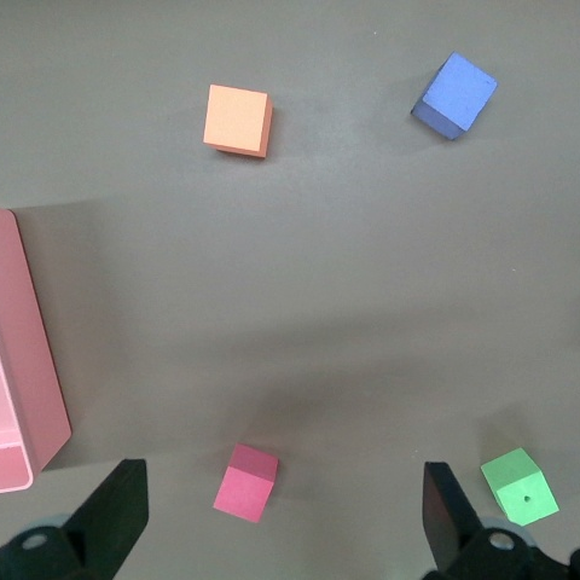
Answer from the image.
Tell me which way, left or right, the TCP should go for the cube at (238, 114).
The cube at (238, 114)? left.

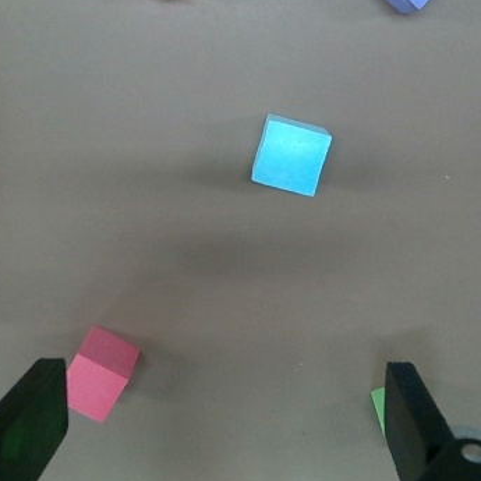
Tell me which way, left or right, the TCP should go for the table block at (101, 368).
The table block at (101, 368)? left.

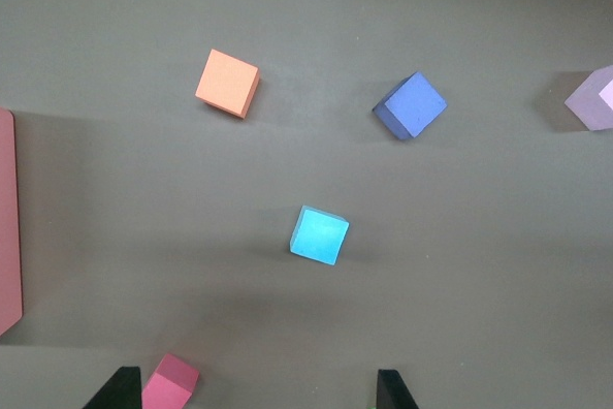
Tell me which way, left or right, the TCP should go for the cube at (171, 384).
The cube at (171, 384)? left.

